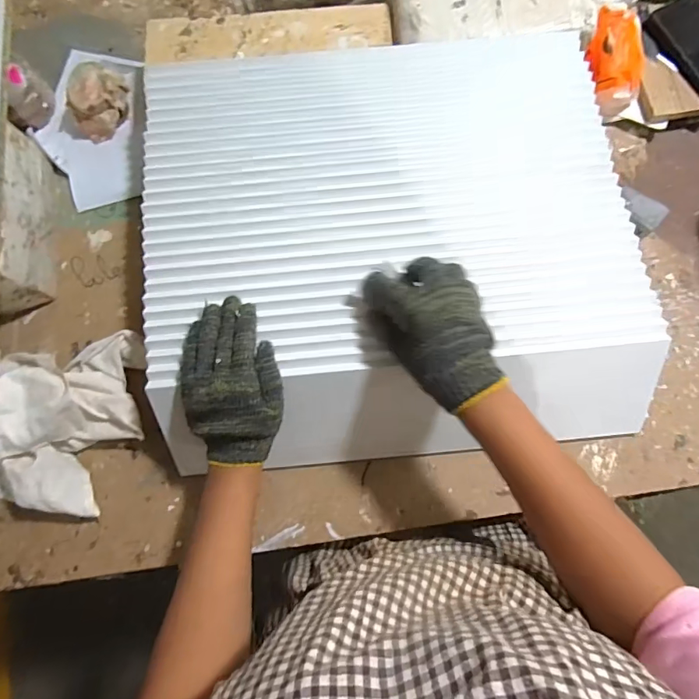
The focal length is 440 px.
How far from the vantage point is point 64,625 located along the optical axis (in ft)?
4.444

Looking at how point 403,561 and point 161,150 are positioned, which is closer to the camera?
point 403,561

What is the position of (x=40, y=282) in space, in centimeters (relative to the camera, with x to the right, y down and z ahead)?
(-40.6, -8.9, 58.6)

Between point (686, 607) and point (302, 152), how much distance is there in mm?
555

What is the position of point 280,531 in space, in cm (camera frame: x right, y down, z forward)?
(-8.1, 21.4, 53.7)

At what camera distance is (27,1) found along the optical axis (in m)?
0.680

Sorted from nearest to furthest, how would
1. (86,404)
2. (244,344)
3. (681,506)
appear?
(244,344)
(86,404)
(681,506)

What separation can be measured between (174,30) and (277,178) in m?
0.286

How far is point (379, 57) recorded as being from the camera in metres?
0.542

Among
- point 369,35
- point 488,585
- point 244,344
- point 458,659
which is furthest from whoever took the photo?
point 369,35

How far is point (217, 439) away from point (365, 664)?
267mm

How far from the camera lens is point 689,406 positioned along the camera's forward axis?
55.0 centimetres

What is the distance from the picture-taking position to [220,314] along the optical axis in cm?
47.1

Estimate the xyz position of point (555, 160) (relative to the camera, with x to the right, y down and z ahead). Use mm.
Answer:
(248, -229, 523)

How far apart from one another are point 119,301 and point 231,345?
26.2cm

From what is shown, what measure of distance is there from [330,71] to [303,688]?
59.8 cm

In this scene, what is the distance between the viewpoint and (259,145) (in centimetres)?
52.6

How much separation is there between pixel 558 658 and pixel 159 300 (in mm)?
470

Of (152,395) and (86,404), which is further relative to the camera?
(86,404)

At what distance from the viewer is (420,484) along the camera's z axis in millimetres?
542

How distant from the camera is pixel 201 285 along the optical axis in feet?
1.728

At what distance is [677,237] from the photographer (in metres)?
0.604

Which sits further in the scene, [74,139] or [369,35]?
[74,139]
